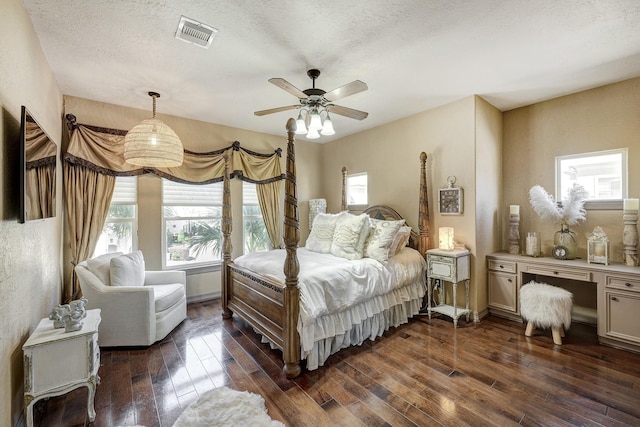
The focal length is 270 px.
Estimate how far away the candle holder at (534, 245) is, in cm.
340.5
